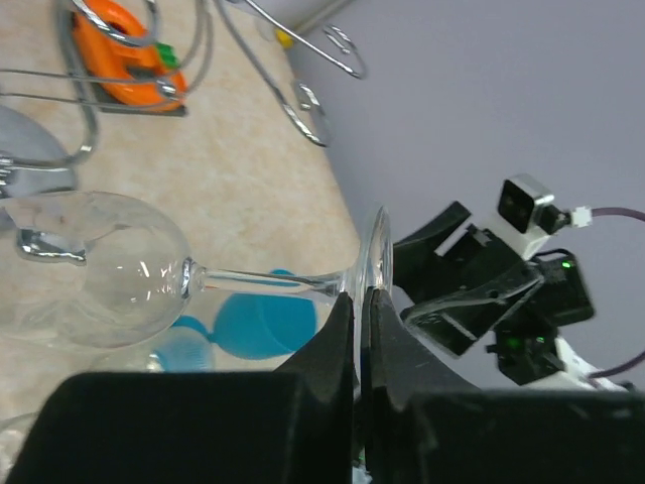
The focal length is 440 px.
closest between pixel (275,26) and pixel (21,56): Pixel (21,56)
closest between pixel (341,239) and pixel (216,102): Pixel (216,102)
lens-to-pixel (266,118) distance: 81.2 centimetres
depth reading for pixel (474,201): 85.7 centimetres
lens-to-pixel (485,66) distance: 80.9 centimetres
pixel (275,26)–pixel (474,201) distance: 55.1 centimetres
